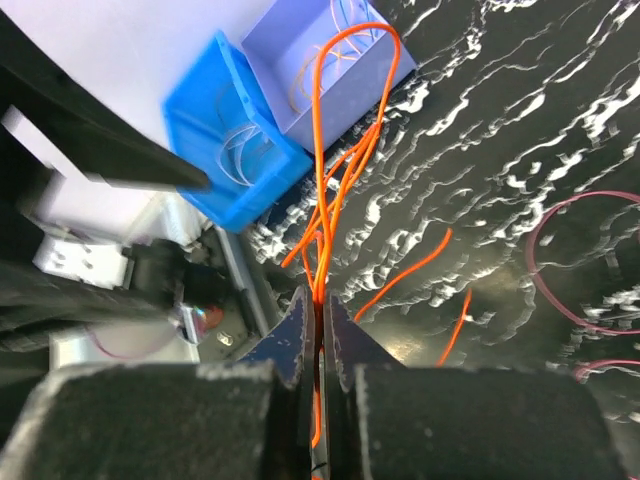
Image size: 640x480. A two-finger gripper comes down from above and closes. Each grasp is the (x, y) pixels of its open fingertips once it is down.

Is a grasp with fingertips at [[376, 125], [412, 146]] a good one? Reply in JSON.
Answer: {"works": false, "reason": "slips"}

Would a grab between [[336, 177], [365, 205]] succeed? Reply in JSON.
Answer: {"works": true}

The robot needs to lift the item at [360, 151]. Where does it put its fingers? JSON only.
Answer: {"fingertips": [[341, 160], [400, 156]]}

